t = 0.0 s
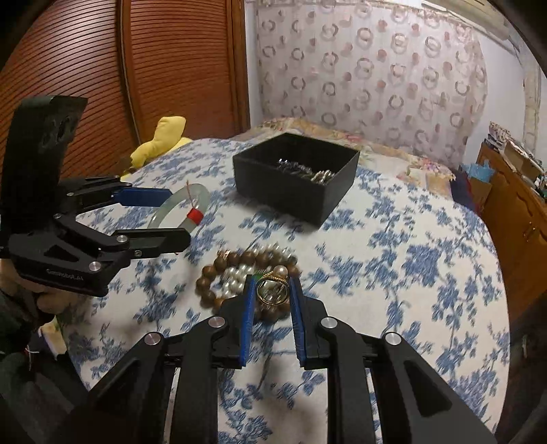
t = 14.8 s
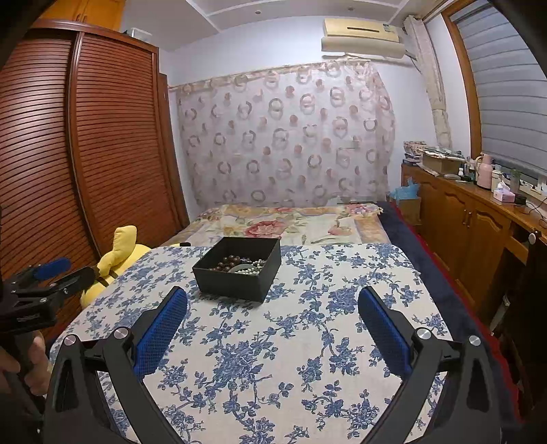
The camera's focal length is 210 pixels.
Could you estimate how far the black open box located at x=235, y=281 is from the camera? 13.1 inches.
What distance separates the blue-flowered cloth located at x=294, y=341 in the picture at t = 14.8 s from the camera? 10.1 inches.
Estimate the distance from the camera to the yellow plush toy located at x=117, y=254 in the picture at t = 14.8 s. 24.3 inches.
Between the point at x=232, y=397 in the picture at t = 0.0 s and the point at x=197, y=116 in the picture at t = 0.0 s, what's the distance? 47.6 inches.
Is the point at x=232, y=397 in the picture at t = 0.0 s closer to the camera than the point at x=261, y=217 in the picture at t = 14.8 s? Yep.
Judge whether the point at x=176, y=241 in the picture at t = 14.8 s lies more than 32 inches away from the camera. Yep.
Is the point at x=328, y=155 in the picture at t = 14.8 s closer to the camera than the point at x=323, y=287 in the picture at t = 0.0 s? Nope.
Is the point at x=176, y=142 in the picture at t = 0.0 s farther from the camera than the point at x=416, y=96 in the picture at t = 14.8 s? Nope.
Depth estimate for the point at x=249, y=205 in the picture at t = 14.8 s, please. 93.4 inches.
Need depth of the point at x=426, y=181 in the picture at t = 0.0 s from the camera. 34.2 inches.
